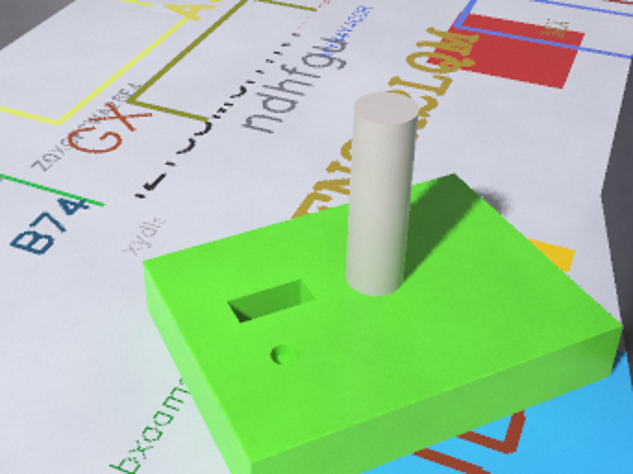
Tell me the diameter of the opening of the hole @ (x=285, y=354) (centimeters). 0.8
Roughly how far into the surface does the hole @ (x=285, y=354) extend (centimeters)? 0.4
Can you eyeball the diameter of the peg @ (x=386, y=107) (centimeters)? 1.6
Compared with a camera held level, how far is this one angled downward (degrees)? 38
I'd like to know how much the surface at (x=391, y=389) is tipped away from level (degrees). 0
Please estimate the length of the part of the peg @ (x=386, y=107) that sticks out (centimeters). 5.5
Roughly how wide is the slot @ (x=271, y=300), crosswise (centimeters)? 0.9
